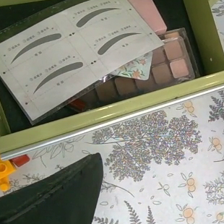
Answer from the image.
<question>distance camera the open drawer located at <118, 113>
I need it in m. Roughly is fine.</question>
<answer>0.29 m</answer>
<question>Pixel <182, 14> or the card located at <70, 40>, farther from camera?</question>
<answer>pixel <182, 14></answer>
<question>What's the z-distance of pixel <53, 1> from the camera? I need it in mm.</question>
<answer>347 mm</answer>
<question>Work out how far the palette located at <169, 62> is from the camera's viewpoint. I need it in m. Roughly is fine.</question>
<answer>0.34 m</answer>
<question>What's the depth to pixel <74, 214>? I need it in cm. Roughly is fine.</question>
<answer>12 cm</answer>
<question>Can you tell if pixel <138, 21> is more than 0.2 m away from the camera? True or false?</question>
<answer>true</answer>
